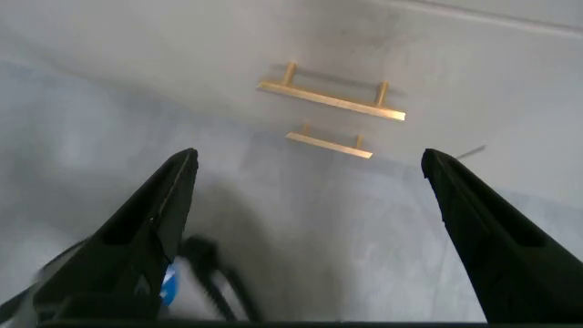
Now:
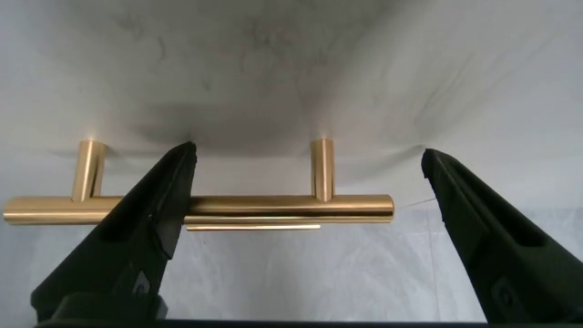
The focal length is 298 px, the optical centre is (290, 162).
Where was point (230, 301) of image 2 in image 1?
[292, 200]
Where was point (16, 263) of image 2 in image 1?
[170, 134]
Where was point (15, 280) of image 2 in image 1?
[168, 144]
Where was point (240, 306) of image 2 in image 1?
[298, 206]
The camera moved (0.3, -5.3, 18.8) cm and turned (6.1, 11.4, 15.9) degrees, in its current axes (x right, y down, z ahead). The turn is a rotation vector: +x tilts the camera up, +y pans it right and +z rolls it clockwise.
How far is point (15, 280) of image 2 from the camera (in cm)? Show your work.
Match in image 1: (168, 144)
Lens distortion: small
With the camera's turn undone = (168, 144) rotated by (-6.1, -11.4, -15.9) degrees = (96, 222)
Shift in x = 96 − 15 = 81 px
Pixels from centre = 96 − 290 = -194 px
Depth = (focal length × move right − pixels from centre × move ahead) ÷ shift = (298 × 0.3 − (-194) × 18.8) ÷ 81 = (89.4 − (-3647.2)) ÷ 81 = 3736.6 ÷ 81 = 46.1 cm
